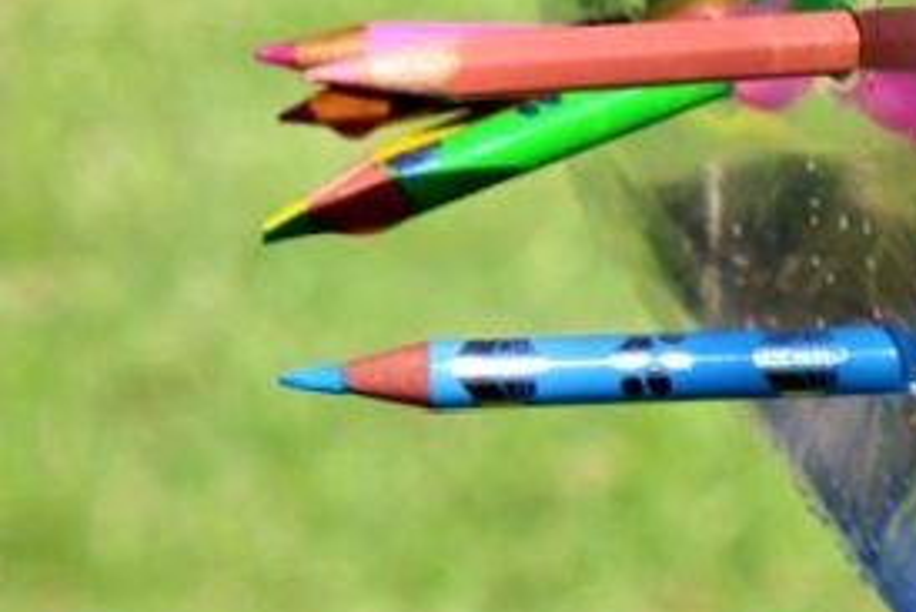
> In three-dimensional space, how far apart are the green pencil at <479, 158> and the spot at pixel <890, 473>?
6.5 centimeters
> Range to the green pencil at <479, 158>?
56.4 centimeters
> Does the spot at pixel <740, 145> fall at a range of less than 140 centimeters from the camera? Answer yes or no.
Yes
> What's the distance from my viewpoint to the spot at pixel <890, 473>?
59.3 centimeters
> From the camera, how far is the spot at pixel <509, 58>?
54.6 centimeters
> What's the distance between the spot at pixel <509, 58> and the spot at pixel <740, 145>?
7.1 centimeters
